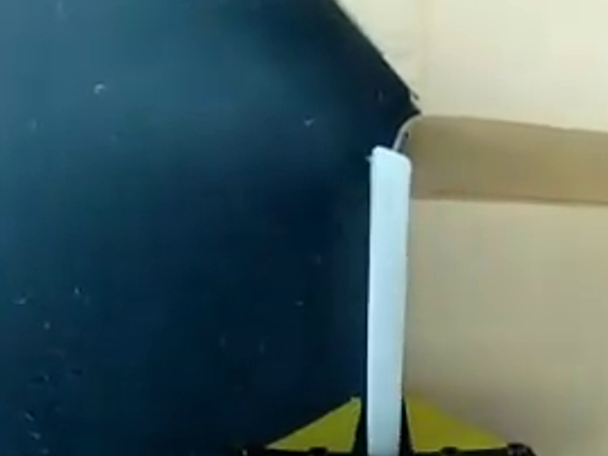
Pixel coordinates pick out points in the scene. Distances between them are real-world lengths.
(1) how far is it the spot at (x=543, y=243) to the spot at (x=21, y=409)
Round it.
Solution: 16 cm
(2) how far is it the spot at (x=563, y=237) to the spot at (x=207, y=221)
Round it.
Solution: 9 cm
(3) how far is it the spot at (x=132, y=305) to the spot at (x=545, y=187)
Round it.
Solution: 11 cm
